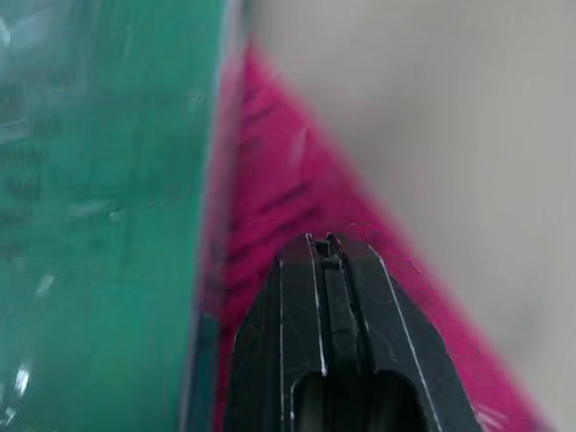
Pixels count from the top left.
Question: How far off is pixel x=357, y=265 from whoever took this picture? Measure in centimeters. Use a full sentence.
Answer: The camera sees pixel x=357, y=265 at a depth of 7.4 centimeters.

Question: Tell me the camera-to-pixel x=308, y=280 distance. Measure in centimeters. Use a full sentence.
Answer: In this image, the depth of pixel x=308, y=280 is roughly 7.0 centimeters.

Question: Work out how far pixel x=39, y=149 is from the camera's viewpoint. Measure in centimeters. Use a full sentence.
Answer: Pixel x=39, y=149 appears at a camera distance of 9.9 centimeters.

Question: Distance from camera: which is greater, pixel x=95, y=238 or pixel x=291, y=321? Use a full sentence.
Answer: Of pixel x=95, y=238 and pixel x=291, y=321, the one with the larger depth is pixel x=95, y=238.

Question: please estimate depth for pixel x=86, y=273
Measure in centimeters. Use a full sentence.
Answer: In this image, the depth of pixel x=86, y=273 is roughly 8.9 centimeters.

